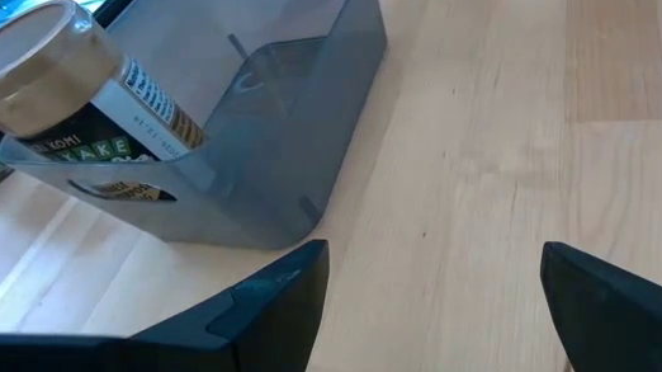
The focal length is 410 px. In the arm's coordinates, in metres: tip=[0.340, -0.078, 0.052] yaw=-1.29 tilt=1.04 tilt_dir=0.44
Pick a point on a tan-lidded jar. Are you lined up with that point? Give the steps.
Tan-lidded jar: at (71, 97)
Spot straight below the gripper: (457, 340)
Gap right in the picture ≈ -0.131 m
Gap up in the picture ≈ 0.074 m
Picture right, in the arm's axes = (cos(yaw), sin(yaw)) = (cos(-1.29), sin(-1.29)) = (0.277, -0.961)
Picture up, in the arm's axes = (-sin(yaw), cos(yaw)) = (0.961, 0.277)
Move = gap right × picture right + gap up × picture up = -0.131 × (0.277, -0.961) + 0.074 × (0.961, 0.277) = (0.035, 0.146) m
Goal = tip + move = (0.340, -0.078) + (0.035, 0.146) = (0.375, 0.068) m
Length of the move = √(0.035² + 0.146²) = 0.150 m
Lined up (within 0.02 m)? 0.150 ≥ 0.02, so no
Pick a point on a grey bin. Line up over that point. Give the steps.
Grey bin: at (260, 46)
Spot straight below the gripper: (457, 340)
Gap right in the picture ≈ -0.131 m
Gap up in the picture ≈ 0.240 m
Picture right, in the arm's axes = (cos(yaw), sin(yaw)) = (cos(-1.29), sin(-1.29)) = (0.277, -0.961)
Picture up, in the arm's axes = (-sin(yaw), cos(yaw)) = (0.961, 0.277)
Move = gap right × picture right + gap up × picture up = -0.131 × (0.277, -0.961) + 0.240 × (0.961, 0.277) = (0.194, 0.192) m
Goal = tip + move = (0.340, -0.078) + (0.194, 0.192) = (0.534, 0.114) m
Length of the move = √(0.194² + 0.192²) = 0.273 m
Lined up already (within 0.02 m)? 0.273 ≥ 0.02, so no
